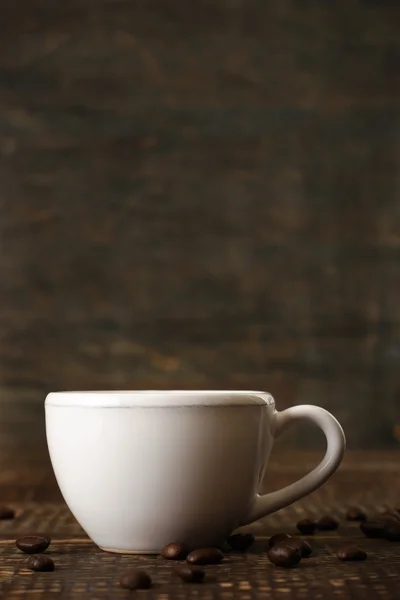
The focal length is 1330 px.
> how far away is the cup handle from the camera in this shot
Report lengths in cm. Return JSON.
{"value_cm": 51.8}
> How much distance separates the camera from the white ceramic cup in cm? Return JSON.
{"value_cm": 48.7}
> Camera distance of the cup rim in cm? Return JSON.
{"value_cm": 48.5}
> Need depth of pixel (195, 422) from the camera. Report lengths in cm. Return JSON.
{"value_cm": 48.7}
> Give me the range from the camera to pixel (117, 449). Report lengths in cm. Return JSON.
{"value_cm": 48.7}
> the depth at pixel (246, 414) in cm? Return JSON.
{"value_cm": 49.6}
